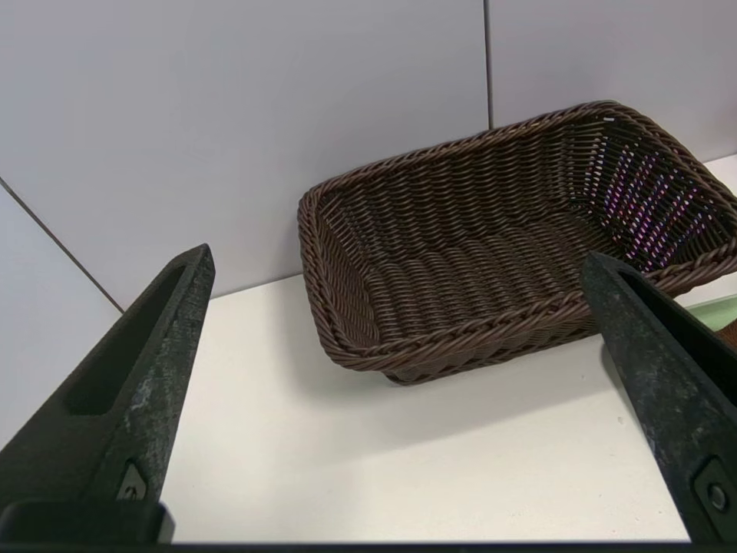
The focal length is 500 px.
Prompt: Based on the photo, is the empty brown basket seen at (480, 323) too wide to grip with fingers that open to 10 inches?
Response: No.

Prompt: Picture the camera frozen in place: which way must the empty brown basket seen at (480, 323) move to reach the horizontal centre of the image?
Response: Left.

